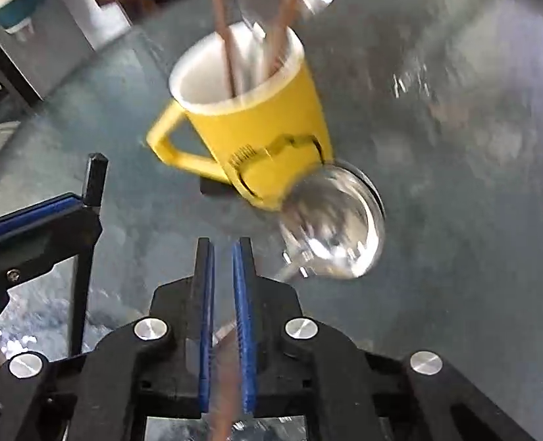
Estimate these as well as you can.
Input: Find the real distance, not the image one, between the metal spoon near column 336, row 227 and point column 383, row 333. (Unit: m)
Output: 0.070
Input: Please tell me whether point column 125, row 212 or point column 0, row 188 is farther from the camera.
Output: point column 0, row 188
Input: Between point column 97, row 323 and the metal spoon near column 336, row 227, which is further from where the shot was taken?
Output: point column 97, row 323
